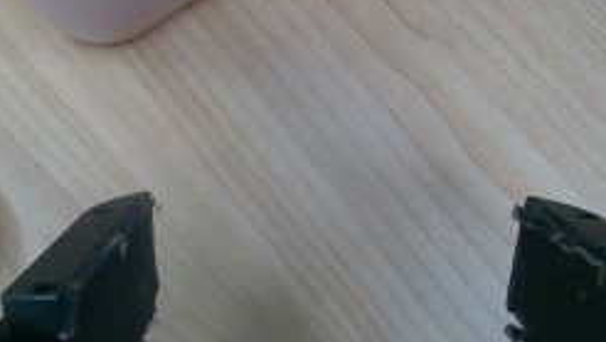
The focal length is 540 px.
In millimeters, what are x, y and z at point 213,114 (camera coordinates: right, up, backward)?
(-27, 17, -158)

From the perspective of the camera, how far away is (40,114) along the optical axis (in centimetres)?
15.0

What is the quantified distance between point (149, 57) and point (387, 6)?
0.079 metres

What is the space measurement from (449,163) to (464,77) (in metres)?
0.030

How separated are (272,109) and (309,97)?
0.012 m

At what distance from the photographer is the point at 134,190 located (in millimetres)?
148

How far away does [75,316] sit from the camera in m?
0.065

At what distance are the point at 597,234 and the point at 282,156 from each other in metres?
0.092

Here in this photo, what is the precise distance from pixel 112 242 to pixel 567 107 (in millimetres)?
156

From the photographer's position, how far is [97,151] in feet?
0.489

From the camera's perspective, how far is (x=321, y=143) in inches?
6.35

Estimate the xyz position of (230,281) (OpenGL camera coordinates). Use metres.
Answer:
(-0.020, -0.030, -0.145)

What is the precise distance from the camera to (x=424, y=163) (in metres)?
0.165

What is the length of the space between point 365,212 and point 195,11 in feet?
0.265

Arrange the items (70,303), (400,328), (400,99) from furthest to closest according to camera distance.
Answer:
(400,99)
(400,328)
(70,303)

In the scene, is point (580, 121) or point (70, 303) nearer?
point (70, 303)

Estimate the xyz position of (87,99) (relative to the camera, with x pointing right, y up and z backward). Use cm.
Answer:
(-6.2, 2.1, -15.3)

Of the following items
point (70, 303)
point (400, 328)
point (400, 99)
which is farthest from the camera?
point (400, 99)

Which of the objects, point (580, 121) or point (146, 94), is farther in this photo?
point (580, 121)

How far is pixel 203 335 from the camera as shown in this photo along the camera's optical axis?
0.456 feet

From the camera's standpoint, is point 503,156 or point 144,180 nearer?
point 144,180

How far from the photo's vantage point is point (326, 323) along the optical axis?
0.146 meters

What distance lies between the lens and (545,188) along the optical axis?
170 millimetres
